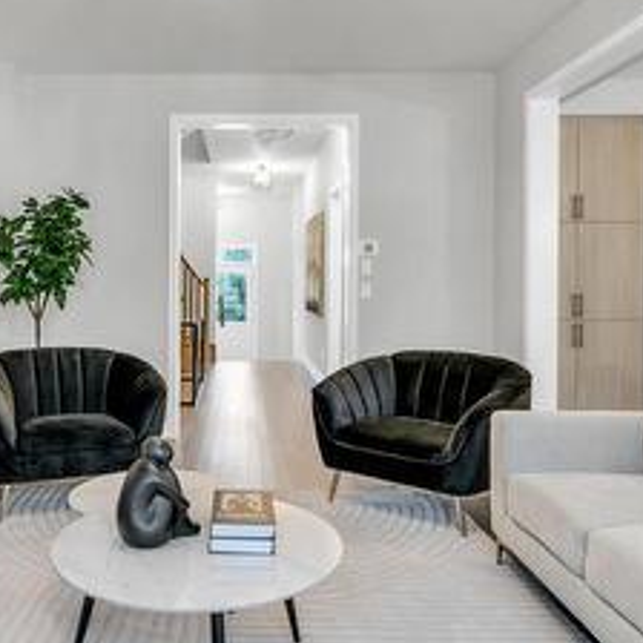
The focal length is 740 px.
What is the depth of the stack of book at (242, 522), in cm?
207.0
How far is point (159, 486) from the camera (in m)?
2.131
